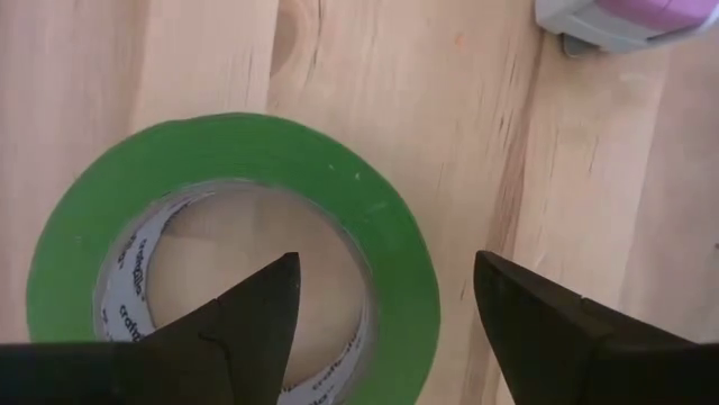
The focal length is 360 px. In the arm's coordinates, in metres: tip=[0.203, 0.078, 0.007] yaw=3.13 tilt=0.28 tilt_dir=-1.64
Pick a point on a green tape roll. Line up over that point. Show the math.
Green tape roll: at (261, 150)
Spot straight below the gripper: (391, 267)
Offset right in the image ≈ -0.037 m
Offset up in the image ≈ 0.035 m
Image right, in the arm's axes = (cos(yaw), sin(yaw)) = (cos(3.13), sin(3.13)) = (-1.000, 0.012)
Image up, in the arm's axes = (-sin(yaw), cos(yaw)) = (-0.012, -1.000)
Move = offset right × image right + offset up × image up = -0.037 × (-1.000, 0.012) + 0.035 × (-0.012, -1.000) = (0.037, -0.035) m
Target = tip + move = (0.203, 0.078) + (0.037, -0.035) = (0.240, 0.043) m
Length of the move = √(0.037² + (-0.035)²) = 0.051 m
Lined up before moving (within 0.02 m)? 0.051 ≥ 0.02, so no
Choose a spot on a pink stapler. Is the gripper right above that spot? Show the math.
Pink stapler: at (622, 26)
Spot straight below the gripper: (391, 267)
Offset right in the image ≈ 0.063 m
Offset up in the image ≈ 0.069 m
Image right, in the arm's axes = (cos(yaw), sin(yaw)) = (cos(3.13), sin(3.13)) = (-1.000, 0.012)
Image up, in the arm's axes = (-sin(yaw), cos(yaw)) = (-0.012, -1.000)
Move = offset right × image right + offset up × image up = 0.063 × (-1.000, 0.012) + 0.069 × (-0.012, -1.000) = (-0.064, -0.068) m
Target = tip + move = (0.203, 0.078) + (-0.064, -0.068) = (0.139, 0.010) m
Length of the move = √((-0.064)² + (-0.068)²) = 0.093 m
Lined up (within 0.02 m)? 0.093 ≥ 0.02, so no
